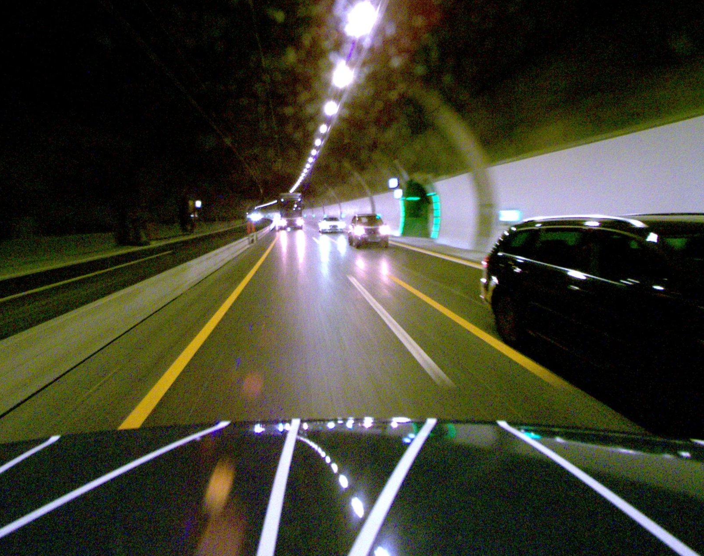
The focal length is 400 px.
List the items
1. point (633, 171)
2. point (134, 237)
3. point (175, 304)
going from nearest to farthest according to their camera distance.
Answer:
point (175, 304) < point (633, 171) < point (134, 237)

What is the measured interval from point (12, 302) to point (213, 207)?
41.4 metres

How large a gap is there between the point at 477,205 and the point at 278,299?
10544 millimetres

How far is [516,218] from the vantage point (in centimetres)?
1336

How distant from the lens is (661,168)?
8.15 m

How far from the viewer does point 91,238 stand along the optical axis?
17444 millimetres

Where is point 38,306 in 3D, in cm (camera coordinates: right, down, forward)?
(-626, 60, 739)

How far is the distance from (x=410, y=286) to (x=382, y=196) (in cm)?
2204

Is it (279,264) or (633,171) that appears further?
(279,264)

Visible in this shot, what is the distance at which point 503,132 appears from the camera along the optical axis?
12.1 meters

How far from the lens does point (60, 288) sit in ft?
30.6

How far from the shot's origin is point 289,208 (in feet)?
142

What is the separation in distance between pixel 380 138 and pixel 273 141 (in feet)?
49.6

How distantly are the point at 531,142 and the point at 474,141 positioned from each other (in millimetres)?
2833

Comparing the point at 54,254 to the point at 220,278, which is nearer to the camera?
the point at 220,278

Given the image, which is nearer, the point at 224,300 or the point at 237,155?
the point at 224,300

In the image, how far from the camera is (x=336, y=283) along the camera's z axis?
10001 millimetres

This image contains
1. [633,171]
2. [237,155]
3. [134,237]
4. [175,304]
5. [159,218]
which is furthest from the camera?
[237,155]

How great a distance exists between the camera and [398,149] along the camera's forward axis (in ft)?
68.1

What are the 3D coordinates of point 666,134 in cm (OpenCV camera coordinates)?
(557, -263, 776)

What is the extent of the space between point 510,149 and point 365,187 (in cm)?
2276

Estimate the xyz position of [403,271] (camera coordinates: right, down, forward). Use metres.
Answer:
(1.40, -0.23, 11.95)

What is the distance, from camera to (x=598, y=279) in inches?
210
